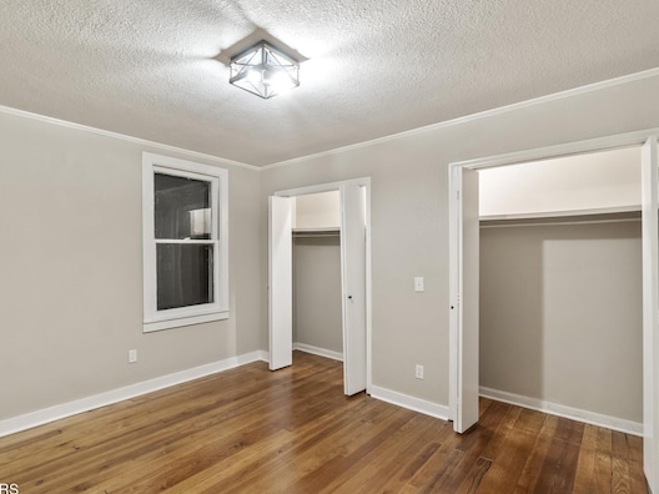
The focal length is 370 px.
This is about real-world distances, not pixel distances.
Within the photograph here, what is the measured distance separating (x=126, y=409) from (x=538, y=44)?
4087 millimetres

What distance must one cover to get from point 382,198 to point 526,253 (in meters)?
1.41

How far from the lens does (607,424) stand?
3108mm

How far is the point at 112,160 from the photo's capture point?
3.34 meters

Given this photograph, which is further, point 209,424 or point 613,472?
point 209,424

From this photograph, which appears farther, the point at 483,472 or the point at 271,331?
the point at 271,331

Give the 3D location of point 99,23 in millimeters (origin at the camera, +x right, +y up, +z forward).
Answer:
(-1137, 1103, 1725)

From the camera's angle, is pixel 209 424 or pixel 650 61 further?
pixel 209 424

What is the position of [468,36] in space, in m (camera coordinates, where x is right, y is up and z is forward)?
(0.72, 1.10, 1.98)

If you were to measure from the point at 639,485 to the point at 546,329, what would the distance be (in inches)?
50.6

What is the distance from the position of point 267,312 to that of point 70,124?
116 inches

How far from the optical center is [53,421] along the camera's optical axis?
9.55ft

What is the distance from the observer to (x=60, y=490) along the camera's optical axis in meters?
2.09

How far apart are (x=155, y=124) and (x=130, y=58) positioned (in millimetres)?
1145

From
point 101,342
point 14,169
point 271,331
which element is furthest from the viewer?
point 271,331

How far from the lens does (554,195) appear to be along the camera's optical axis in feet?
11.4

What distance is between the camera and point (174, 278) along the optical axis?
3970 millimetres

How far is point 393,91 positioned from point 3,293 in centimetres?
333

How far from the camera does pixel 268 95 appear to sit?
7.87ft

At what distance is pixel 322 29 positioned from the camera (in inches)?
73.1

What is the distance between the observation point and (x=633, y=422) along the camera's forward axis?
119 inches

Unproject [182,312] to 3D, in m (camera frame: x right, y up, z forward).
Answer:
(-1.63, -0.72, 3.93)

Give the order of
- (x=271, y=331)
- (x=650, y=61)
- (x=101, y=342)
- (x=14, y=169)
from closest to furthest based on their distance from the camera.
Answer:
(x=650, y=61) → (x=14, y=169) → (x=101, y=342) → (x=271, y=331)
